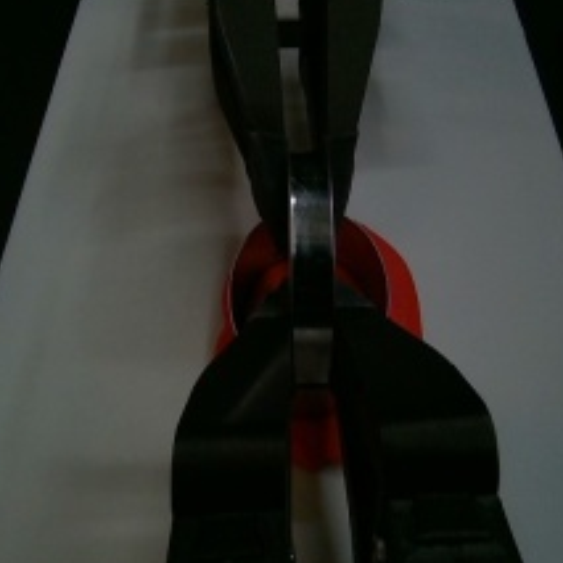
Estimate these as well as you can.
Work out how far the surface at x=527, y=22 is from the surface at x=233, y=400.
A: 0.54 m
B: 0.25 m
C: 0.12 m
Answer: B
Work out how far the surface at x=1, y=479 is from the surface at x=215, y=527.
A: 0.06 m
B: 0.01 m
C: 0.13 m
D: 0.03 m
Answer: C
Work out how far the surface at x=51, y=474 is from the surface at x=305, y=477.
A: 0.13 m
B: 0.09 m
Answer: B
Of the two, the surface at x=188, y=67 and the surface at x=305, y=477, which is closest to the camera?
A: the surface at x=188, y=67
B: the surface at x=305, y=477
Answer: B
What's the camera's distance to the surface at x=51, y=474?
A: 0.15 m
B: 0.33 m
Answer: A
